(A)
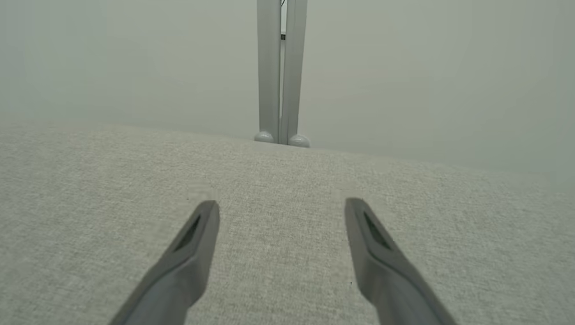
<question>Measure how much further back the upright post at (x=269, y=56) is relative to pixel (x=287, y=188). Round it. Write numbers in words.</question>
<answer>Thirty-two centimetres.</answer>
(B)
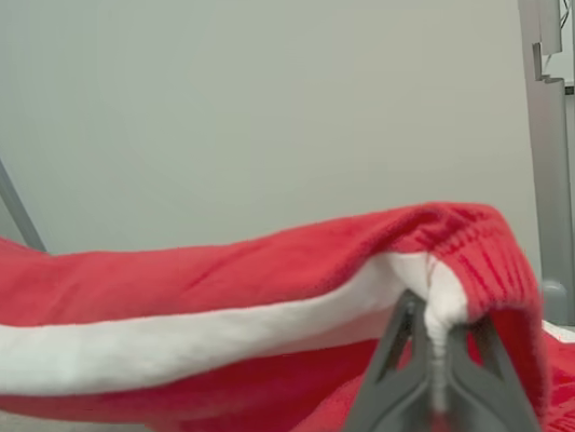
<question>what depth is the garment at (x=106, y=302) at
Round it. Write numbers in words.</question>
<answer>Fifteen centimetres.</answer>
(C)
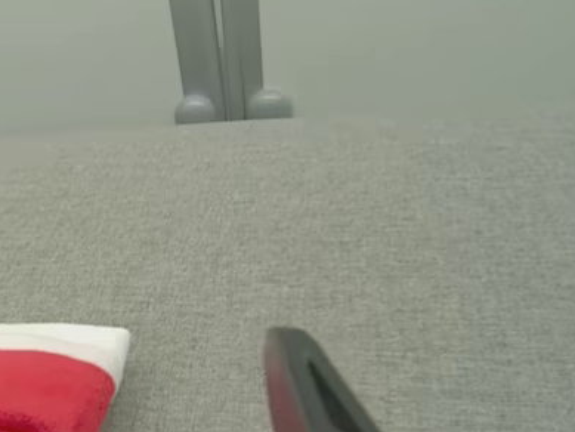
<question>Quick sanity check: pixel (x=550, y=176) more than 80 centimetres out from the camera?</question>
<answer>No.</answer>
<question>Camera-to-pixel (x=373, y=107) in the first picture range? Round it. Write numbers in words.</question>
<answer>Fifty-five centimetres.</answer>
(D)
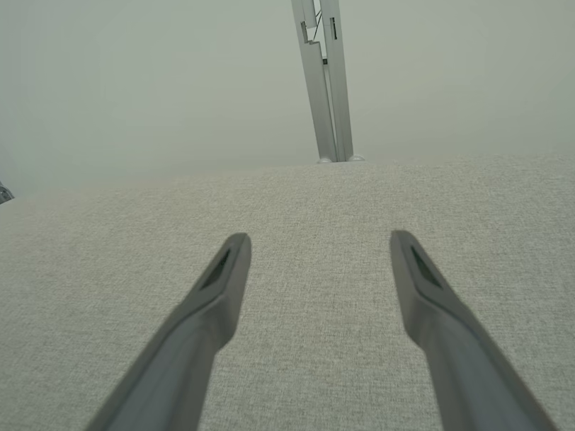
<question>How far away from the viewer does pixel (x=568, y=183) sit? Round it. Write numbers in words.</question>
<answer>Thirty centimetres.</answer>
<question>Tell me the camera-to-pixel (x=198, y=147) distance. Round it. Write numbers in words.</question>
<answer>Eighty-two centimetres.</answer>
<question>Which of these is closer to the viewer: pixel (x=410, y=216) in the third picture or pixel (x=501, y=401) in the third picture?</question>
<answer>Pixel (x=501, y=401) in the third picture.</answer>
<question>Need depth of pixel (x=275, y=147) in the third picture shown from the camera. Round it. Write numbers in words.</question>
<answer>Thirty-seven centimetres.</answer>
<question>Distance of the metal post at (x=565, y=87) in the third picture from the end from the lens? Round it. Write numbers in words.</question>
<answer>Forty-nine centimetres.</answer>
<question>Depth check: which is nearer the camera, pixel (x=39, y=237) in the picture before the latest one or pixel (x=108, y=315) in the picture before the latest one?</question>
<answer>Pixel (x=108, y=315) in the picture before the latest one.</answer>
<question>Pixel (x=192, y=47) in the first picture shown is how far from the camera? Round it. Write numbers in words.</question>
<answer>Fifty-six centimetres.</answer>
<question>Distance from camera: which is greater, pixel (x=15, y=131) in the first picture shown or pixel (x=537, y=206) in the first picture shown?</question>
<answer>Pixel (x=15, y=131) in the first picture shown.</answer>
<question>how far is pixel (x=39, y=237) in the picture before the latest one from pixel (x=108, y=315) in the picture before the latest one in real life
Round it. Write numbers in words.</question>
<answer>Seven centimetres.</answer>
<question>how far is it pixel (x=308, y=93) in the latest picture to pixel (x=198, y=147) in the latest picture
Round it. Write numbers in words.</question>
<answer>Twenty-nine centimetres.</answer>
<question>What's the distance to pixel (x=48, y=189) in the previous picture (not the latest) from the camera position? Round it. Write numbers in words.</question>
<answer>Thirty-five centimetres.</answer>
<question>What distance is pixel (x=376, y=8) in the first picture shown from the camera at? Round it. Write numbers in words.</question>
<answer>Forty-eight centimetres.</answer>
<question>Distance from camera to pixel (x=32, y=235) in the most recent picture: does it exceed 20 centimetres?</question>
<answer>Yes.</answer>
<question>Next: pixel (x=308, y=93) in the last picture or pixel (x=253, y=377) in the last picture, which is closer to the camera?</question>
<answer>Pixel (x=253, y=377) in the last picture.</answer>
